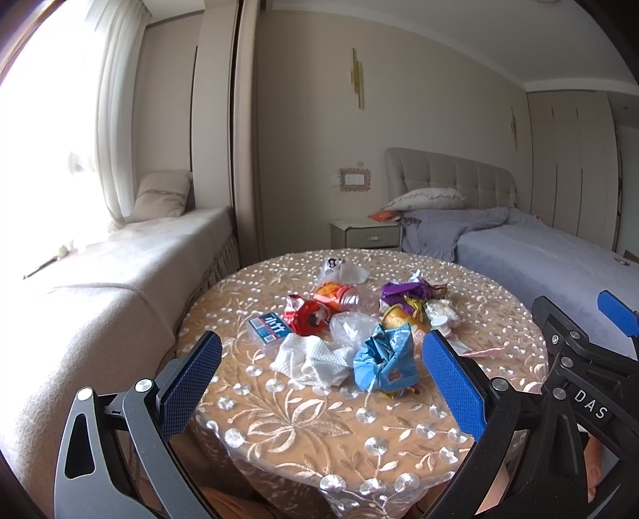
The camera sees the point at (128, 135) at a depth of 105.4cm.
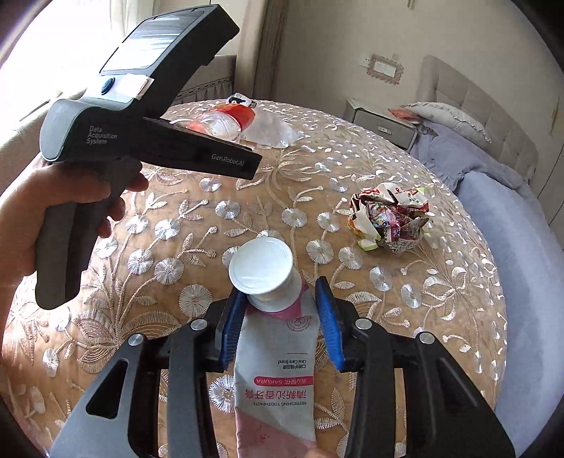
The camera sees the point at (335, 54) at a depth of 113.5cm.
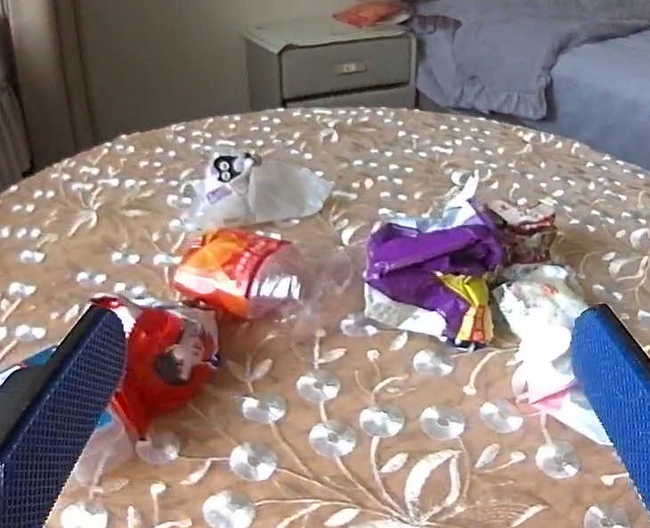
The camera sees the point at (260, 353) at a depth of 34.0cm.
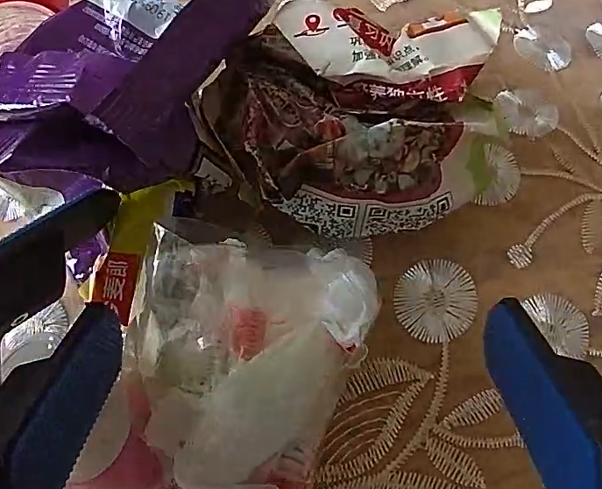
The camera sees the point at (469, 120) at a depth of 12.4cm.
